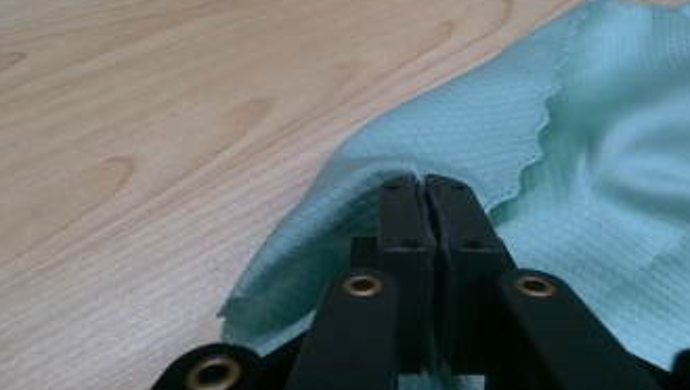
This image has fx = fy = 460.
Question: Say the depth of the spot at pixel (x=57, y=235). Measure in millimeters.
Answer: 141

Question: The spot at pixel (x=510, y=317) or the spot at pixel (x=53, y=147): which one is nearer the camera?
Answer: spot at pixel (x=510, y=317)

Question: depth of the teal cloth at (x=623, y=145)
Measure in millimeters.
Answer: 153

Question: depth from camera for the spot at pixel (x=284, y=244)
Measure in millimeters.
Answer: 115

Question: Next, the distance between the teal cloth at (x=623, y=145) and the spot at pixel (x=510, y=317). Measure in millimeters.
Answer: 121

Question: Which lies at a shorter distance from the camera: the spot at pixel (x=57, y=74) or the spot at pixel (x=53, y=198)?
Answer: spot at pixel (x=53, y=198)

